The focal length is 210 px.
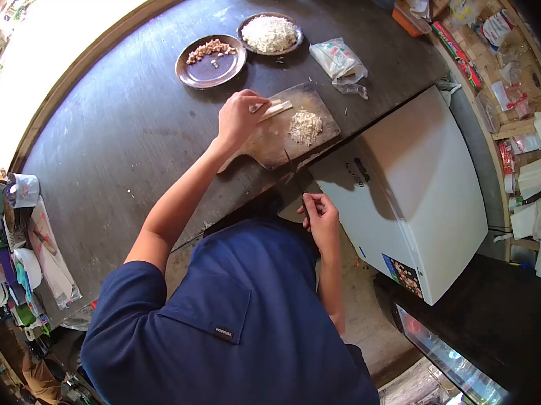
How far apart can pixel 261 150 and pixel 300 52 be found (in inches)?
12.72

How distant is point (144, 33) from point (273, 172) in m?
0.688

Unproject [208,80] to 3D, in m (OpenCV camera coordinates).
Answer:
(-0.157, -0.315, 0.451)

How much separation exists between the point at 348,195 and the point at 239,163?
27.19 inches

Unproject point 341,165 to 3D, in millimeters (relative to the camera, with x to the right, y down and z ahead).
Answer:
(308, -159, 853)

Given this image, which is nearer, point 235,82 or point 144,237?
point 144,237

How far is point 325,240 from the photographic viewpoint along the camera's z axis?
41.3 cm

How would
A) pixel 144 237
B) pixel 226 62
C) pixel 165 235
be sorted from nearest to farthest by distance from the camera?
pixel 144 237 → pixel 165 235 → pixel 226 62

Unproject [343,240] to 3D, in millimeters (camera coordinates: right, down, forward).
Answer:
(521, 269, 1395)

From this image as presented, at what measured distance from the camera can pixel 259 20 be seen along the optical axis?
43.1 cm

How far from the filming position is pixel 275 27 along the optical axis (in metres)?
0.425

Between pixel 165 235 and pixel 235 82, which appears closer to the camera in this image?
pixel 165 235

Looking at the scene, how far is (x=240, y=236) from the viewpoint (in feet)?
1.355

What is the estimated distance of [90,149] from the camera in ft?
1.518

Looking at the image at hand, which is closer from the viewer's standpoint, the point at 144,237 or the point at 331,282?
the point at 144,237

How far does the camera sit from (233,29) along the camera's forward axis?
456 millimetres

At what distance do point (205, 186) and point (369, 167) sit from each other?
547 mm

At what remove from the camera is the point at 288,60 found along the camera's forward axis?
0.473 metres

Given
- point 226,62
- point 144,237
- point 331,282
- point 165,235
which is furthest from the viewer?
point 226,62

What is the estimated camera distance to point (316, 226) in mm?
424

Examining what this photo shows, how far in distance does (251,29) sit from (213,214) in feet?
1.735

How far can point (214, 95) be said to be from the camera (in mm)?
466

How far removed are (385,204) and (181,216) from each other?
0.655 meters
